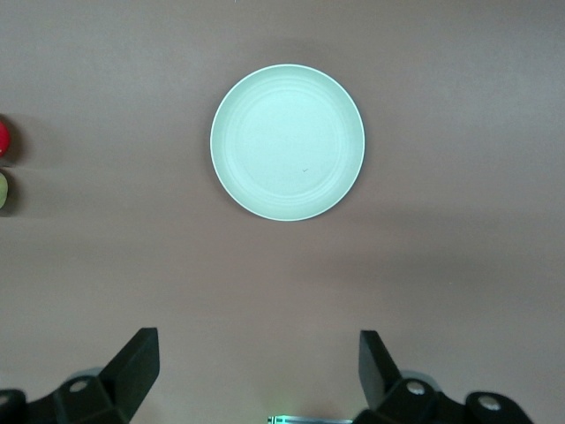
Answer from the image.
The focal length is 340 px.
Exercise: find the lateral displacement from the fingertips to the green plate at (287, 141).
1.8cm right.
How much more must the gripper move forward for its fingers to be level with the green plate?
The green plate: 36.7cm.
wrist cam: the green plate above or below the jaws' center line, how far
Offset is 12.6cm up.
